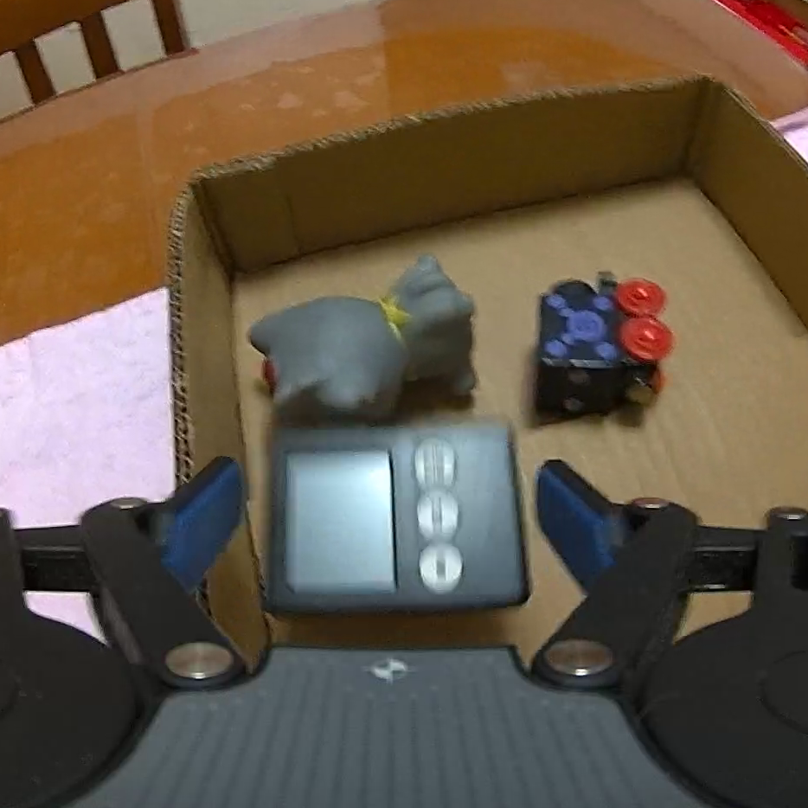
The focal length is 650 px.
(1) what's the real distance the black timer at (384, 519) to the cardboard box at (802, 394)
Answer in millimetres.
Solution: Straight line: 189 millimetres.
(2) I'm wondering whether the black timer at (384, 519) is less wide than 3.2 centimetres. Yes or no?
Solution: no
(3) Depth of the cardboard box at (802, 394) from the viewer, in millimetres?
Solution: 224 millimetres from the camera.
